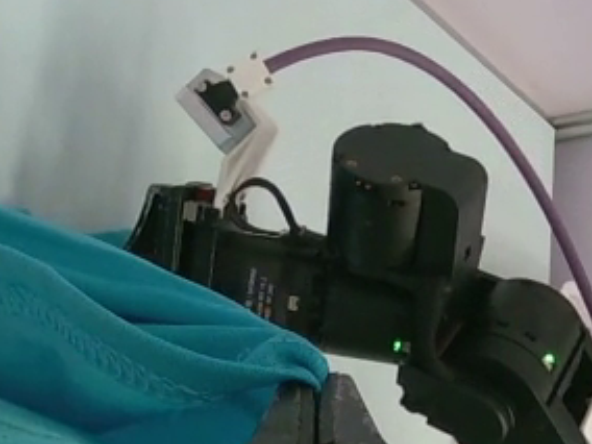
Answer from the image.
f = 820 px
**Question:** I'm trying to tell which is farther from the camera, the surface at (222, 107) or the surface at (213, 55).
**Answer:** surface at (213, 55)

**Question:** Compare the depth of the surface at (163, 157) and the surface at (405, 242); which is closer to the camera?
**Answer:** surface at (405, 242)

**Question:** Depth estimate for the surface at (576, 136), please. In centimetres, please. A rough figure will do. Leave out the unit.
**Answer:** 113

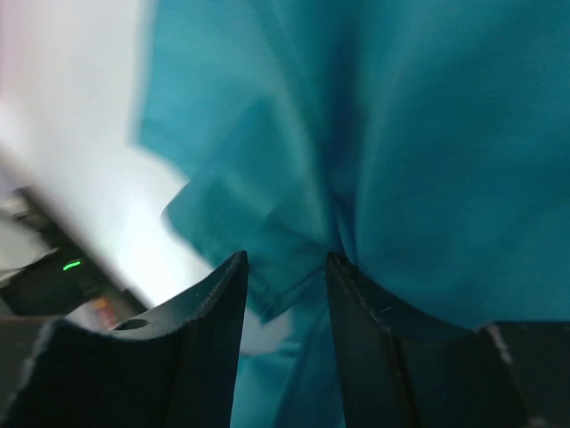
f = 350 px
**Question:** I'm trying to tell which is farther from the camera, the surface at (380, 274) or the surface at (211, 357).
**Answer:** surface at (380, 274)

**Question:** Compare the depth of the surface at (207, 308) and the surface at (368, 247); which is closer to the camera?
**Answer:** surface at (207, 308)

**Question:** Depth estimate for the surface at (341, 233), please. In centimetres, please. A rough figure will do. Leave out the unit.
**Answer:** 14

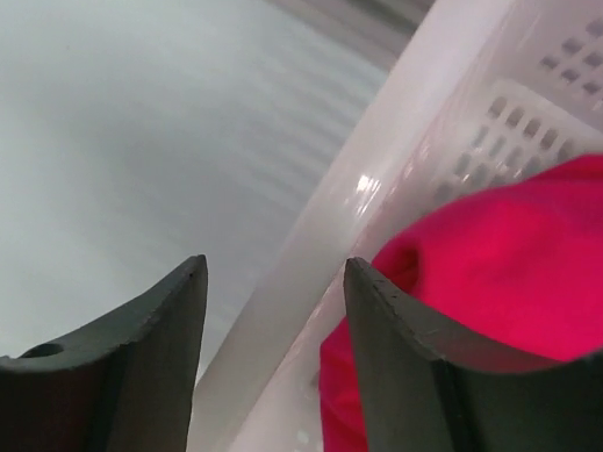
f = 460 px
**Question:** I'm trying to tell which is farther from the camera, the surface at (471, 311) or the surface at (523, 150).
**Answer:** surface at (523, 150)

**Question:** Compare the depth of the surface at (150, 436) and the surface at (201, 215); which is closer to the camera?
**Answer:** surface at (150, 436)

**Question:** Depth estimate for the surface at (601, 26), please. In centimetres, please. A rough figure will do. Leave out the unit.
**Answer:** 17

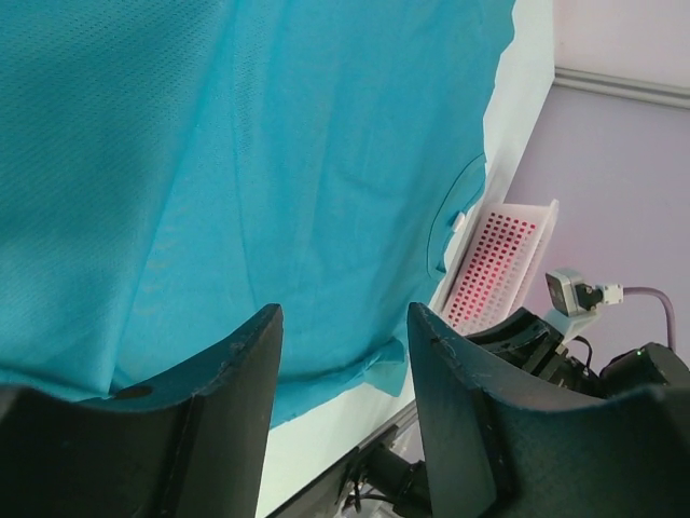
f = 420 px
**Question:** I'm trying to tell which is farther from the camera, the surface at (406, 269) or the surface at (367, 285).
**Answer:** surface at (406, 269)

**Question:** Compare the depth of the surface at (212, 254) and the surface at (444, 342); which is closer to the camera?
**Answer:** surface at (444, 342)

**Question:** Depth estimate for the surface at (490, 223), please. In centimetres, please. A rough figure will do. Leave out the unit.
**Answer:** 71

